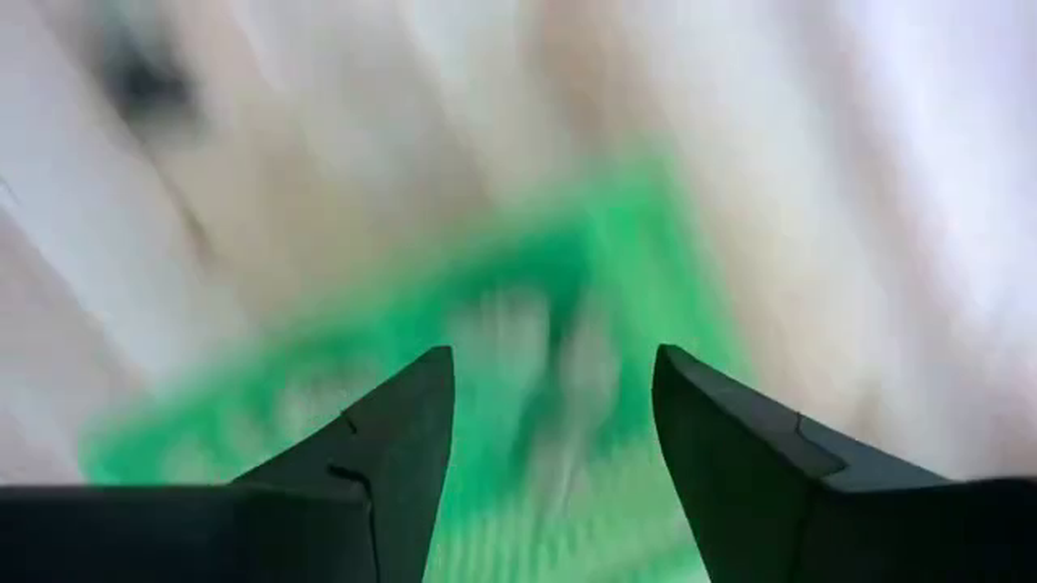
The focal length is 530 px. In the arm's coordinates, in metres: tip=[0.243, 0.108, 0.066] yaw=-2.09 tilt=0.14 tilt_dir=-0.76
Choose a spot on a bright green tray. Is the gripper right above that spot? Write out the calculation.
Bright green tray: pixel (606, 245)
Going straight down, the gripper lands at: (538, 292)
Gap right in the image ≈ 0.023 m
Gap up in the image ≈ 0.016 m
Image right, in the arm's axes = (cos(yaw), sin(yaw)) = (cos(-2.09), sin(-2.09)) = (-0.496, -0.868)
Image up, in the arm's axes = (-sin(yaw), cos(yaw)) = (0.868, -0.496)
Move = gap right · image right + gap up · image up = 0.023 · (-0.496, -0.868) + 0.016 · (0.868, -0.496) = (0.002, -0.028) m
Goal = tip + move = (0.243, 0.108) + (0.002, -0.028) = (0.245, 0.080) m
Length of the move = √(0.002² + (-0.028)²) = 0.028 m
Lined up (within 0.02 m)? 0.028 ≥ 0.02, so no
